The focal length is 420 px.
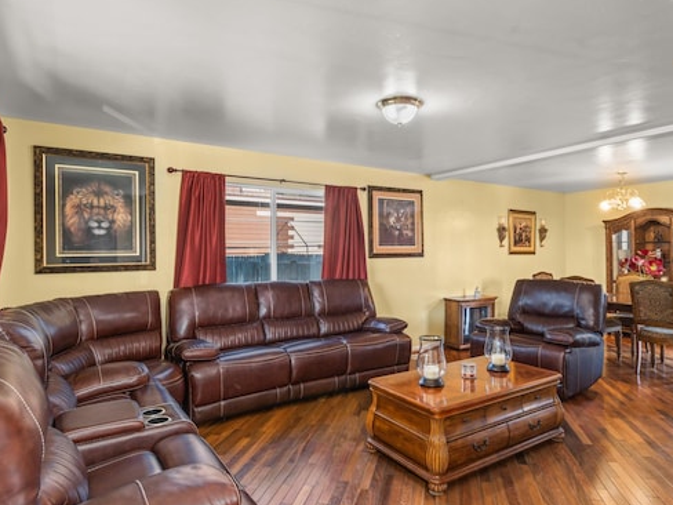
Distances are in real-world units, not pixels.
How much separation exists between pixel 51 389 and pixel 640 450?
3.56 meters

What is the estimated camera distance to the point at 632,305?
441cm

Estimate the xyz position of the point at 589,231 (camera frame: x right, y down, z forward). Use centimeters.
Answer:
(439, -37, 699)

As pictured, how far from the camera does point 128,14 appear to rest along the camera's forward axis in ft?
6.31

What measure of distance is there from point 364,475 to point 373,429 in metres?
0.31

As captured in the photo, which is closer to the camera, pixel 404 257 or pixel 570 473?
pixel 570 473

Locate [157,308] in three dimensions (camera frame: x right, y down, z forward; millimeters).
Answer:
(-1539, 485, 3763)

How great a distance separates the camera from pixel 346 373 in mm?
4016

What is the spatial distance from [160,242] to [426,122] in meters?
2.66

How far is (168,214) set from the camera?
4109 mm

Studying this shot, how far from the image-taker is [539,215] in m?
7.09

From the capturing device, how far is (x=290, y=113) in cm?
323

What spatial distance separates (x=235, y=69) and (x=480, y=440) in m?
2.60

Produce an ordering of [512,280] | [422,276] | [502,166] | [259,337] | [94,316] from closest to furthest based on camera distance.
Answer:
[94,316] → [259,337] → [502,166] → [422,276] → [512,280]

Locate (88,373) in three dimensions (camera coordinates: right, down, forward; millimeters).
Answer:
(-1487, 729, 2648)

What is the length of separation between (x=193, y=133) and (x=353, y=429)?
9.38 feet

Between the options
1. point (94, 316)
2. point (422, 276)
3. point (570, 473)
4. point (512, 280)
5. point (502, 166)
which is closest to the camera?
point (570, 473)

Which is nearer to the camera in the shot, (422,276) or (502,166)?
(502,166)

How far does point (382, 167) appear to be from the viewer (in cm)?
525

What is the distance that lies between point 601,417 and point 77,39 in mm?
4286

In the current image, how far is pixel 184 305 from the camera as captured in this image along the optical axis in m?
3.88

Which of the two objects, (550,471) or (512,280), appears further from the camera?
(512,280)

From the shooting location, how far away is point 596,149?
4.02 metres
